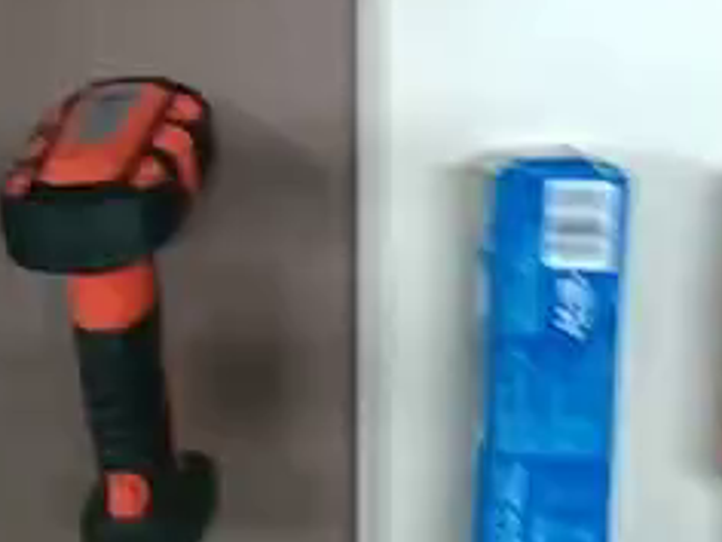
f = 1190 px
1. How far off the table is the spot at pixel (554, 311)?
About 57 millimetres
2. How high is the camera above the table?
About 507 millimetres
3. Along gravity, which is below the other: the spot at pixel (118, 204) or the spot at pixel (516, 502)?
The spot at pixel (516, 502)
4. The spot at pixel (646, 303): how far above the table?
About 0 millimetres
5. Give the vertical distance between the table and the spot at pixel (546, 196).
About 57 millimetres
